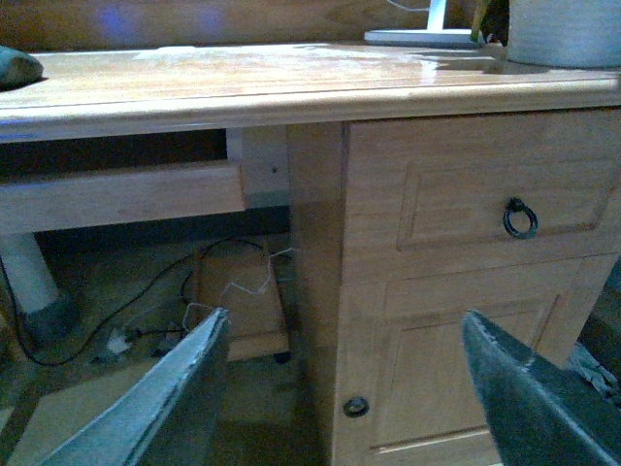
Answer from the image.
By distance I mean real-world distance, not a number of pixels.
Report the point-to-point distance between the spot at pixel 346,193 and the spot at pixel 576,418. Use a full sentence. The actual distance between the spot at pixel 346,193 and the spot at pixel 576,418 is close to 333 mm.
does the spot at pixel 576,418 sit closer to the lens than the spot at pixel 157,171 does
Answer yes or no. yes
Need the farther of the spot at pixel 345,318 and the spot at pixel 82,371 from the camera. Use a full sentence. Of the spot at pixel 345,318 and the spot at pixel 82,371, the one farther from the camera is the spot at pixel 82,371.
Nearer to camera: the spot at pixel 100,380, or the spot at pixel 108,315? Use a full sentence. Checking the spot at pixel 100,380 against the spot at pixel 108,315, the one with less depth is the spot at pixel 100,380.
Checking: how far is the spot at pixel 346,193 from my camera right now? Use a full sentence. The camera is separated from the spot at pixel 346,193 by 389 mm.
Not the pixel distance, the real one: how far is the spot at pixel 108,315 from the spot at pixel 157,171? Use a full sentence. The vector from the spot at pixel 108,315 to the spot at pixel 157,171 has a length of 1081 mm.
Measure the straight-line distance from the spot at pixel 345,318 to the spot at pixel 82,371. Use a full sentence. The spot at pixel 345,318 and the spot at pixel 82,371 sit about 910 mm from each other.
